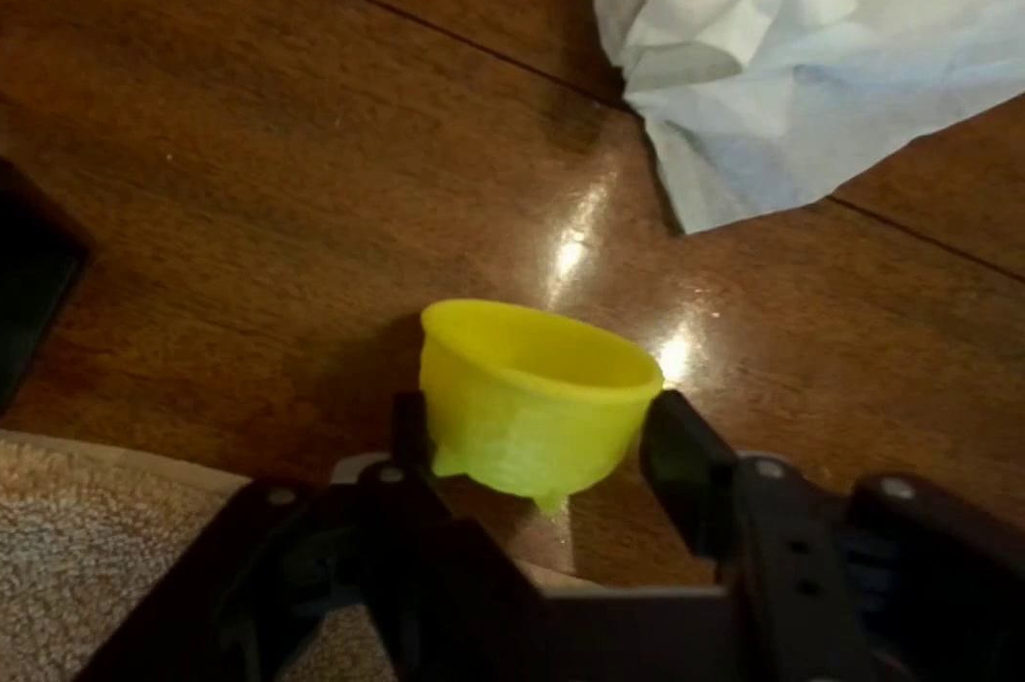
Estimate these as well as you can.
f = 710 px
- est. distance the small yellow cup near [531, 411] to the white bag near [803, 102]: 5.6 inches
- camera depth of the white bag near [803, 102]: 8.3 inches
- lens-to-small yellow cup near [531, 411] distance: 5.6 inches
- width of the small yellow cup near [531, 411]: 1.9 inches
